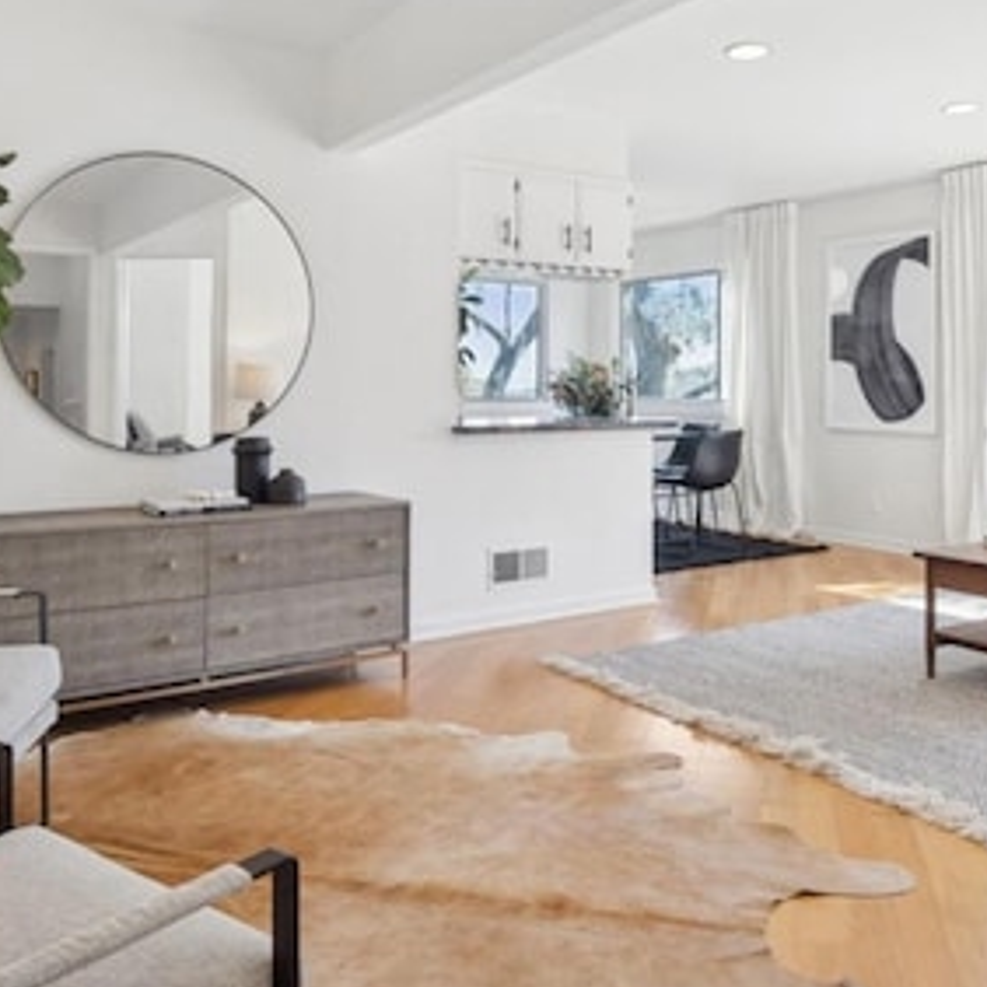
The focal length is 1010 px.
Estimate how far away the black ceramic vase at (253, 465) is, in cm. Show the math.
Endpoints: (253, 434), (253, 504)
Real span ≈ 25.4 cm
Span in the image = 504 - 434 = 70 px
Distance from the camera = focal length * real span / span in the image = 1010 * 25.4 / 70 = 366.5 cm
